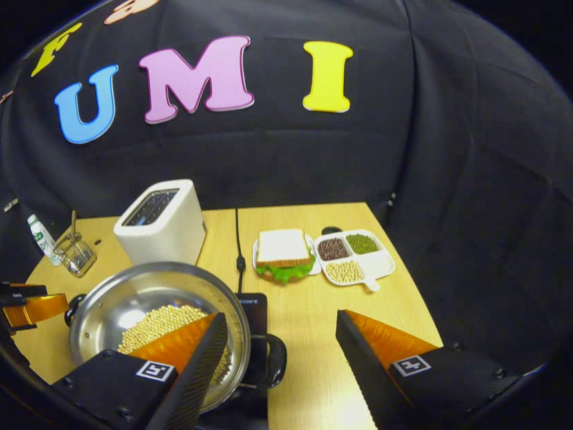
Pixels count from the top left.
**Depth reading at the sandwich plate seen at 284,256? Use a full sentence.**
The distance between the camera and the sandwich plate seen at 284,256 comes out to 42.6 centimetres.

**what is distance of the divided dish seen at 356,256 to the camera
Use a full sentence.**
The estimated depth of the divided dish seen at 356,256 from the camera is 45.5 centimetres.

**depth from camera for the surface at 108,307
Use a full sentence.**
From the lens, the surface at 108,307 is about 23.4 centimetres away.

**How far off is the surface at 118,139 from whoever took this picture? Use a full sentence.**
The z-distance from the camera to the surface at 118,139 is 56.2 centimetres.

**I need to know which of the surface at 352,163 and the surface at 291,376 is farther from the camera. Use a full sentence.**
In this photo, of the surface at 352,163 and the surface at 291,376, the more distant one is the surface at 352,163.

